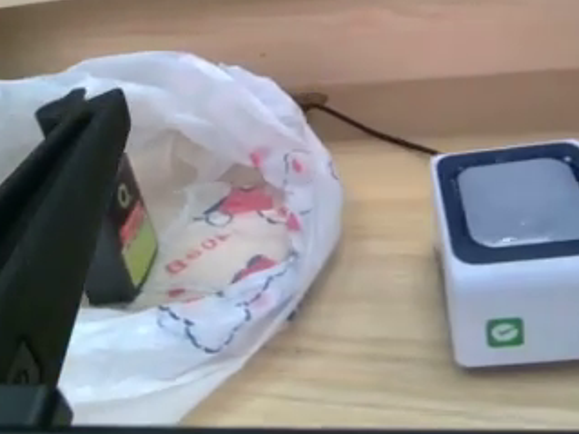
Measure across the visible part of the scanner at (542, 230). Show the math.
Physical span ≈ 12.1 cm
Opposite edges: (533, 145), (556, 360)
Span in the image = √((556 − 533)² + (360 − 145)²) = 216 px
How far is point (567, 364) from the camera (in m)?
0.302
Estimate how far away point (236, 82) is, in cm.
48.8
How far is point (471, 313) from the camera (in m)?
0.291
